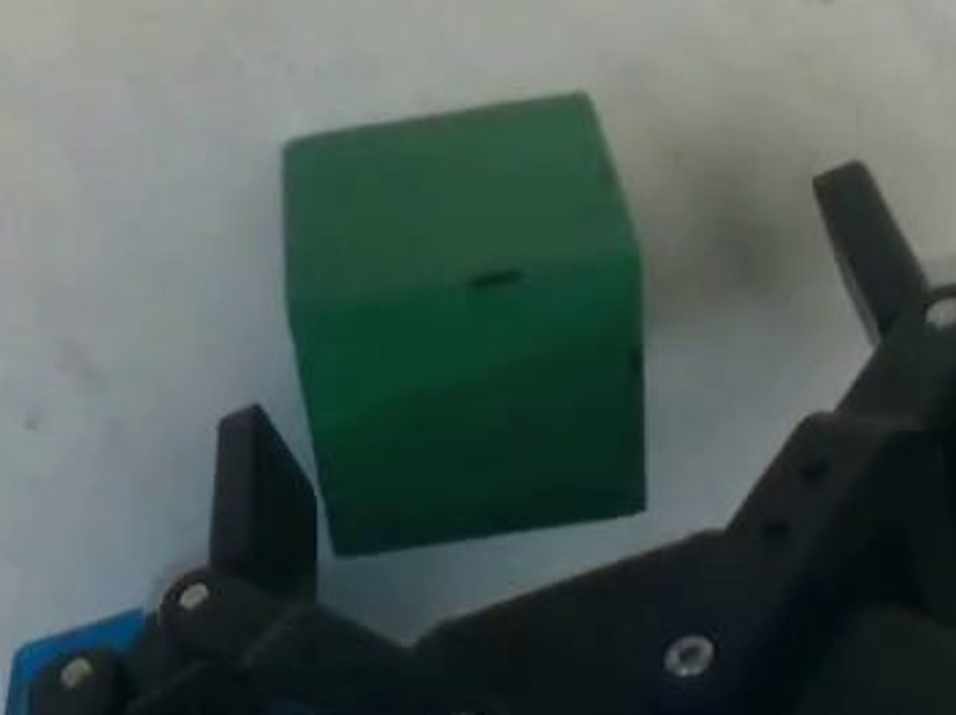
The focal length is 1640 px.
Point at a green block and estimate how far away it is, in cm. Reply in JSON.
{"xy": [464, 315], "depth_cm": 22.9}
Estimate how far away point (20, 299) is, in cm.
28.3
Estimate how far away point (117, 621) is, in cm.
33.0
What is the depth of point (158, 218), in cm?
27.4
